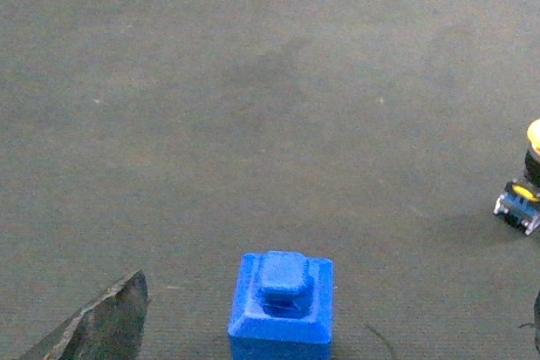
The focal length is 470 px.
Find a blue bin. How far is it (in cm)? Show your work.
Position in the image: (281, 314)
Edges: (230, 323), (330, 330)
Span in pixels = √((330 - 230)² + (330 - 323)²) = 100 px
Physical span ≈ 4.5 cm
Depth = focal length · physical span / span in pixels = 470 · 4.5 / 100 = 21.1 cm
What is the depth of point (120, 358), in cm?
9.0
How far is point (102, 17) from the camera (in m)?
0.62
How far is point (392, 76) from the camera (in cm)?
52.0
